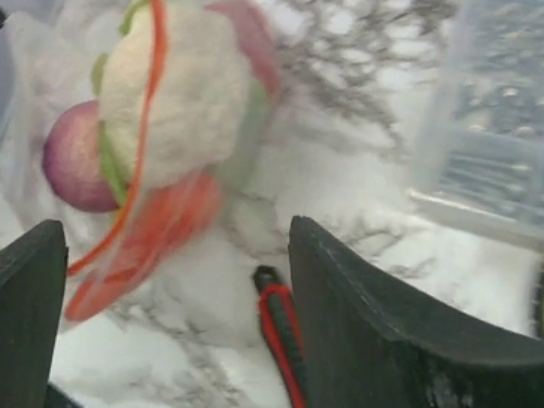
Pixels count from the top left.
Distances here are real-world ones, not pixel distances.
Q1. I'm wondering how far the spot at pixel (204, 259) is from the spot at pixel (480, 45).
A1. approx. 9.7 inches

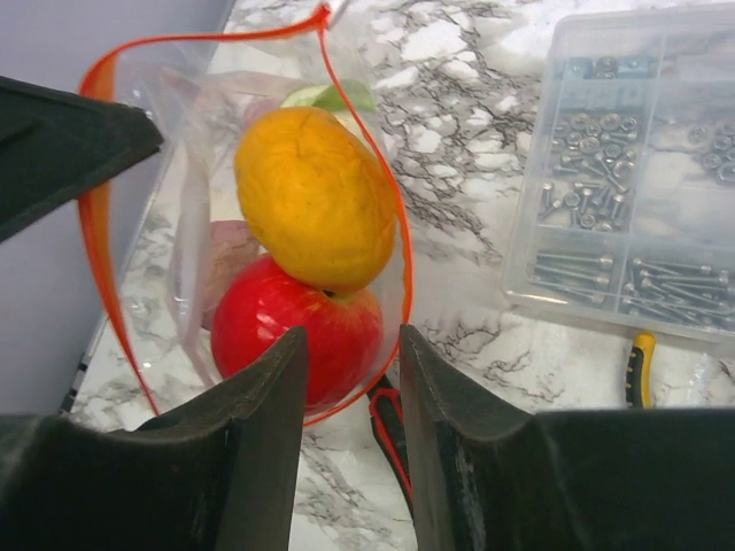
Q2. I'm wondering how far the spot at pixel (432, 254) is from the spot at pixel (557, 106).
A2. approx. 5.6 inches

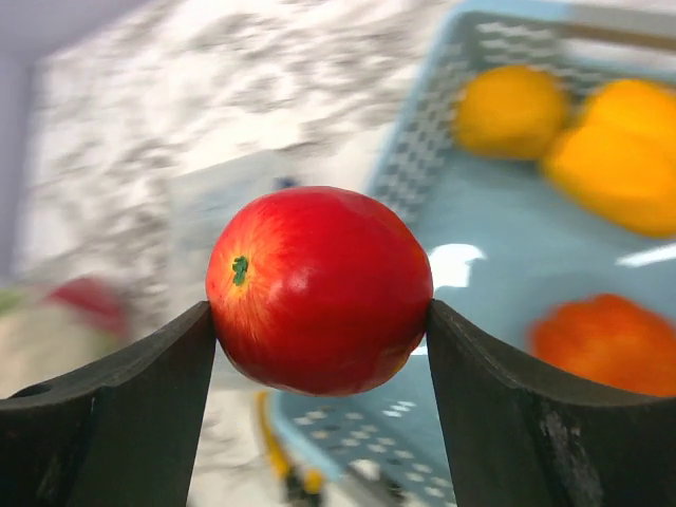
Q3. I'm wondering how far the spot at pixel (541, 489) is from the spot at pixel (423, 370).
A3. approx. 9.7 inches

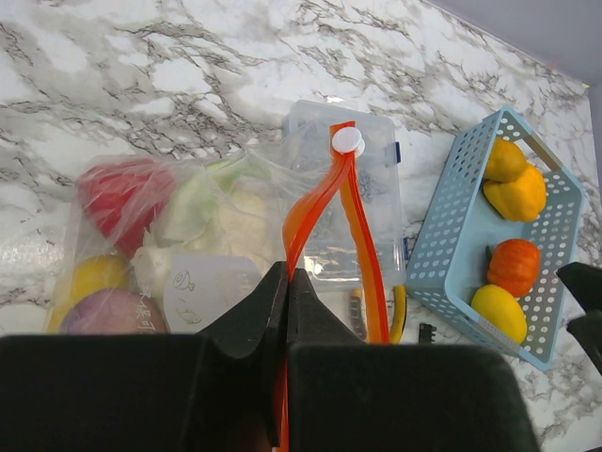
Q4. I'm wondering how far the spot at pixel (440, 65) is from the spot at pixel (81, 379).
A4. approx. 25.6 inches

